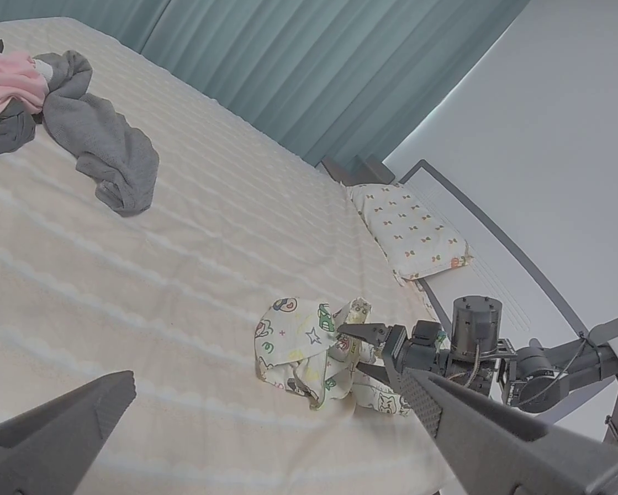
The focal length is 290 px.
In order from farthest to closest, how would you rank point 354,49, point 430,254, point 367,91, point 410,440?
point 367,91 → point 354,49 → point 430,254 → point 410,440

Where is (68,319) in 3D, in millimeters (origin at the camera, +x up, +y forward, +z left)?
(-79, 229, 245)

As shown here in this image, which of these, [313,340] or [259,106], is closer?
[313,340]

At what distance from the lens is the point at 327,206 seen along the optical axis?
1182 millimetres

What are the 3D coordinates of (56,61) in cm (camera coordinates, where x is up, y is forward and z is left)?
(33.7, 32.7, 44.4)

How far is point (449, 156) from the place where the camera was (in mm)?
1589

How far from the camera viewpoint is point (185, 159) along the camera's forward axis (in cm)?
62.8

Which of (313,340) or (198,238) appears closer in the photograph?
(313,340)

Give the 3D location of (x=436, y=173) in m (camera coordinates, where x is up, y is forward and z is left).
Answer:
(0.424, 1.599, -0.751)

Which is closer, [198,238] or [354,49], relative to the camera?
[198,238]

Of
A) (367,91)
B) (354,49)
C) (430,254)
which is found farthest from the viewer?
(367,91)

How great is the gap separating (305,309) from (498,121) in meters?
1.655

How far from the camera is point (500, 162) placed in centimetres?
132.2

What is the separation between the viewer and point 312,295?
0.616 meters

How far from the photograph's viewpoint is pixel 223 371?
33.7cm

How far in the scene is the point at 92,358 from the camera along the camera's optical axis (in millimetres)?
226

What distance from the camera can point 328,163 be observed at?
1.971m

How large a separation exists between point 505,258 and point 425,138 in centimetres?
100.5

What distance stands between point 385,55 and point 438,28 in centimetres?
41.7

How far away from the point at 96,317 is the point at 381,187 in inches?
59.98

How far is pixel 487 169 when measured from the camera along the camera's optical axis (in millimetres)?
1370

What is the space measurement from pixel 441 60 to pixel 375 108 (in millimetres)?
561

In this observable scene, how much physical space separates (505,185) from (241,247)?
1.344m
